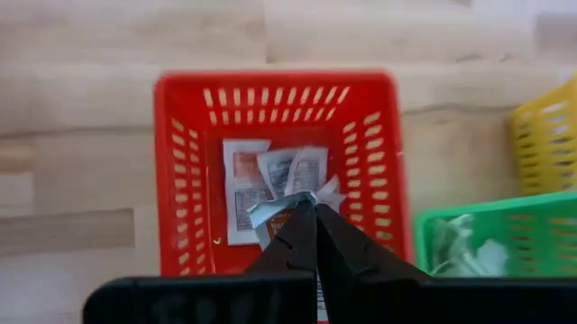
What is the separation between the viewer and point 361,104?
0.536 ft

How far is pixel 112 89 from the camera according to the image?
0.179 meters

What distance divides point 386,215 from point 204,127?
0.113 m

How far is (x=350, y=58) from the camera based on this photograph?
0.666ft

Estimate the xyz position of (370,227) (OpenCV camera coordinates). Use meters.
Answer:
(0.045, 0.035, 0.166)

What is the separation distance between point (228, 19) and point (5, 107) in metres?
0.143

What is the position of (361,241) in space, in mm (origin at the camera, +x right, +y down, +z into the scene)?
(18, 20, 75)

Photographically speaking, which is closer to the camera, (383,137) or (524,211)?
(383,137)

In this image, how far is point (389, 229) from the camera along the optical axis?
149mm

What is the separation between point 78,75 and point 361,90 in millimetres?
169

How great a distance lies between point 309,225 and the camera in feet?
0.278

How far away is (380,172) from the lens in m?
0.153

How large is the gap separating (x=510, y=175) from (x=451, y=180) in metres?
0.051

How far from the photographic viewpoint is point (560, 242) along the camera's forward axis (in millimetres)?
186

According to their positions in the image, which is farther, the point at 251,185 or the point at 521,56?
the point at 521,56

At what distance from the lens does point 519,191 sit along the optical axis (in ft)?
0.712

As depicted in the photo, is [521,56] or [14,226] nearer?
[14,226]
